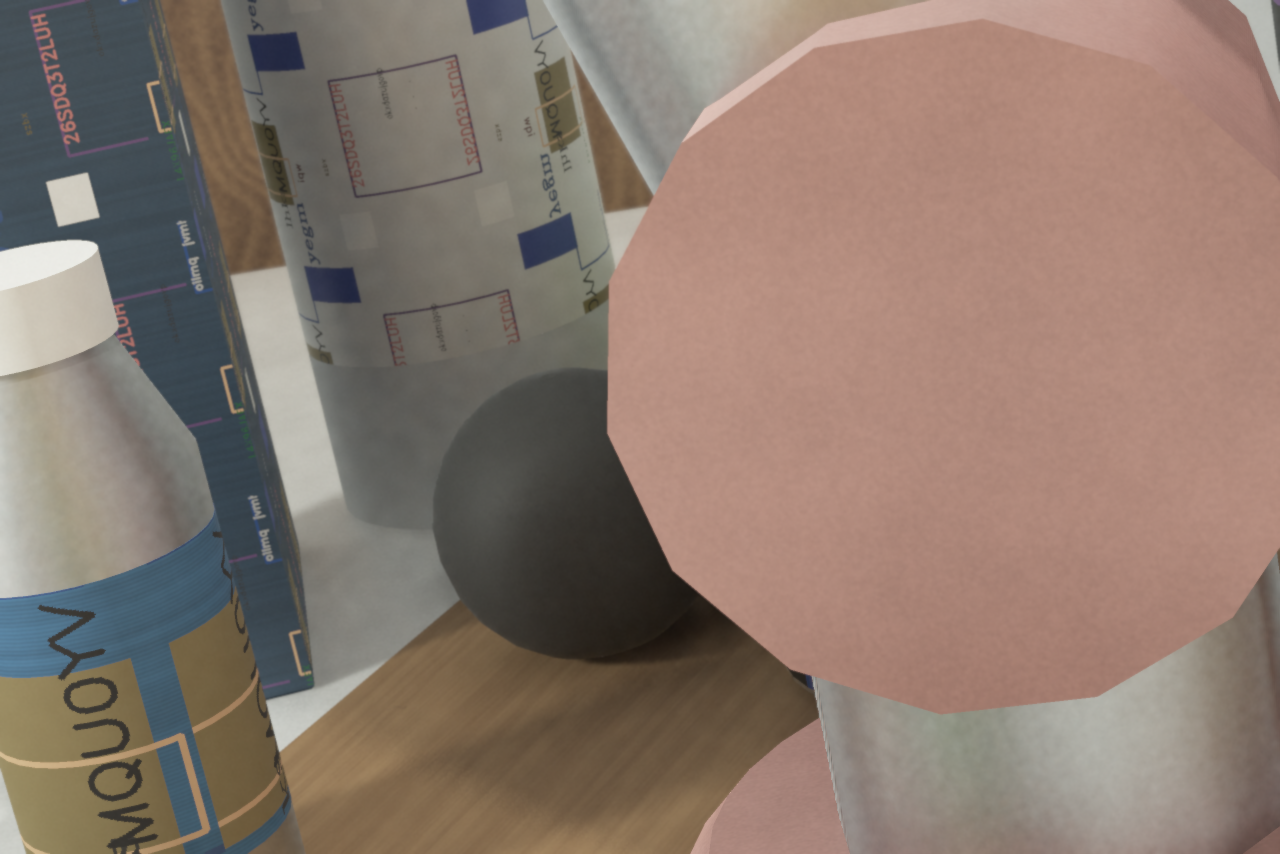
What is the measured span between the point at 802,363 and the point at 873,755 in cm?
6.3

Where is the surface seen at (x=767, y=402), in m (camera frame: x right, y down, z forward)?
(0.014, -0.003, 0.293)

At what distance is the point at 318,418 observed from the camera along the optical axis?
2.346 feet

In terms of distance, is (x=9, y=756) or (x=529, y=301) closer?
(x=9, y=756)

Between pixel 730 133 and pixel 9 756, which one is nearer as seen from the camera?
pixel 730 133

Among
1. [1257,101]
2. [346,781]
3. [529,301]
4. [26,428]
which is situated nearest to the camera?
[1257,101]

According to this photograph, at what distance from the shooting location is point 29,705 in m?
0.415

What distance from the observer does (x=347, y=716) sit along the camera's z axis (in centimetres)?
51.5

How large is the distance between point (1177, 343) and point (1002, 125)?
0.030 m

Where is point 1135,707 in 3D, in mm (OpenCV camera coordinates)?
(59, 34, 315)

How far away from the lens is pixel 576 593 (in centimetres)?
49.0

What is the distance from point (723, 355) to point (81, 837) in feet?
0.585

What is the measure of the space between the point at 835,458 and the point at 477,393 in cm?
30.9

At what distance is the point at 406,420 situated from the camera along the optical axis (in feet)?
1.975

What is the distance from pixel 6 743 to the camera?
42.3 centimetres

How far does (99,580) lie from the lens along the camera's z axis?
0.408 meters

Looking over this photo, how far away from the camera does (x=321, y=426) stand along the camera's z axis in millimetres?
707
